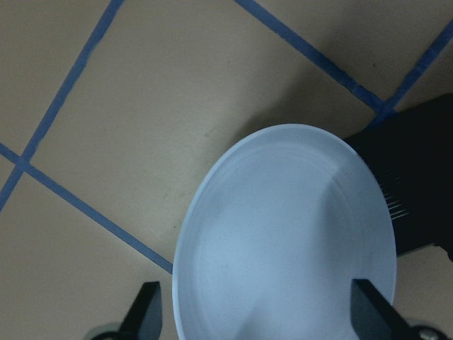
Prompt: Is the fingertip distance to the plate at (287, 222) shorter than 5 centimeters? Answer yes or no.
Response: No.

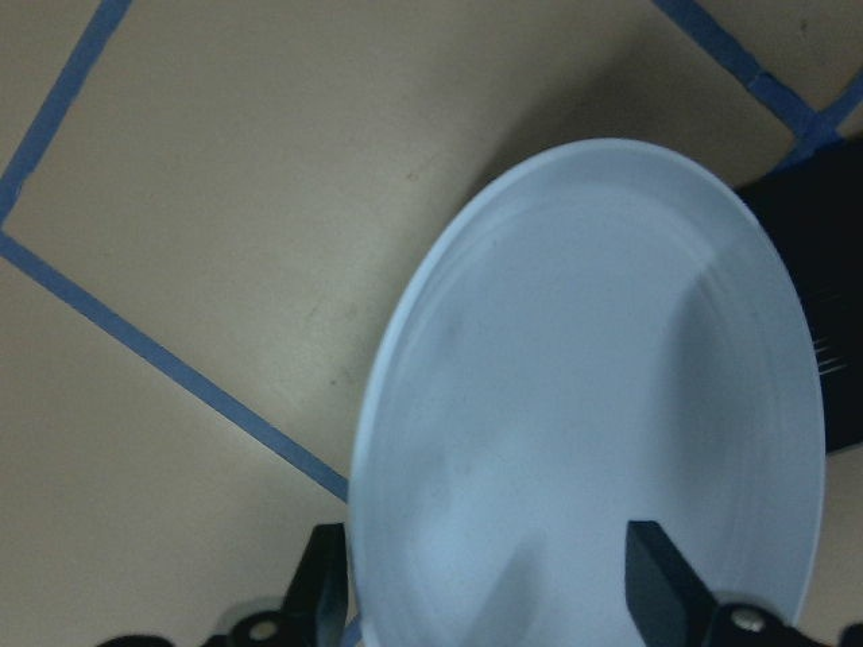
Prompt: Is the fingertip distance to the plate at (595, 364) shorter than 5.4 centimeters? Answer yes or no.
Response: No.

